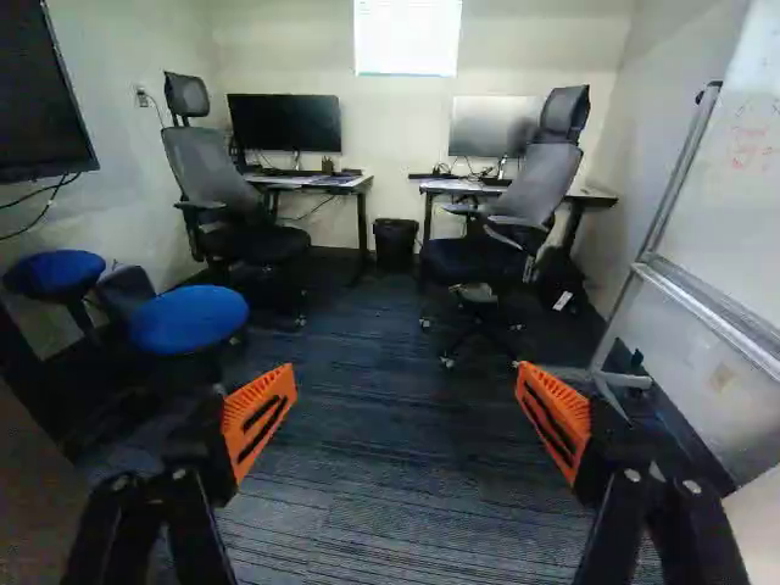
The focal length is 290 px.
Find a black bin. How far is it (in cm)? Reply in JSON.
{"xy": [394, 234], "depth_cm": 234.7}
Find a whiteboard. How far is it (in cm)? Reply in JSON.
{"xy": [722, 234], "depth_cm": 76.6}
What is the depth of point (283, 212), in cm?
266.9
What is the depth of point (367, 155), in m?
2.322
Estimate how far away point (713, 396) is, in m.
1.034
